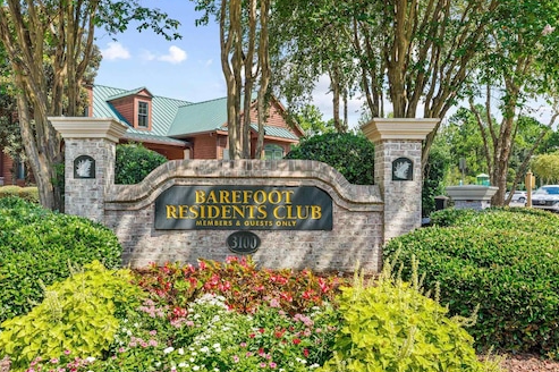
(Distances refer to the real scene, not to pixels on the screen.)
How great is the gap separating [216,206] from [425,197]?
629cm

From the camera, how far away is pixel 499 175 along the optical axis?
15.5 m

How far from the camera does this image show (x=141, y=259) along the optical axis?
293 inches

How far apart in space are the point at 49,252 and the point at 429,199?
9.28 metres

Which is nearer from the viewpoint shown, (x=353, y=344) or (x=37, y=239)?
(x=353, y=344)

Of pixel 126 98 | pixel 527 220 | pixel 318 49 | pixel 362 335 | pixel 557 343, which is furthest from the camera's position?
pixel 126 98

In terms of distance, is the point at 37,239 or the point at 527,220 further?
the point at 527,220

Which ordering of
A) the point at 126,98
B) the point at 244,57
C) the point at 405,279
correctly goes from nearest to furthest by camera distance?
1. the point at 405,279
2. the point at 244,57
3. the point at 126,98

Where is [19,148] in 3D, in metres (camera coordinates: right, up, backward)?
(-12.92, 1.89, -21.62)

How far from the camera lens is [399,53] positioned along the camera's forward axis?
9.85 m

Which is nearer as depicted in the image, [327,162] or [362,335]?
[362,335]

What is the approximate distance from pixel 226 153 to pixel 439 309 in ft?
60.5

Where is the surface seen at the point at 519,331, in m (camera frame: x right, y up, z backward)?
(2.39, -1.46, -4.66)

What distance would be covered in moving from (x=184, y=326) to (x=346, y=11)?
30.2 ft

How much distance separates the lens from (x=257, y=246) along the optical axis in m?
7.66

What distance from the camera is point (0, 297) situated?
4.28 meters

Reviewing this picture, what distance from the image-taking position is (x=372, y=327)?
3.48m

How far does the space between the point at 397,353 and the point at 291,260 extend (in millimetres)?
4446

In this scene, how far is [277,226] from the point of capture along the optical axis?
7694mm

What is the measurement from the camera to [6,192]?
2023cm

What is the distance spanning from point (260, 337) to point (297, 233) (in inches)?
156

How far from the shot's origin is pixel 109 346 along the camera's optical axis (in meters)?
3.71

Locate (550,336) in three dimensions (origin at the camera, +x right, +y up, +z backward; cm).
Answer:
(265, -148, -459)
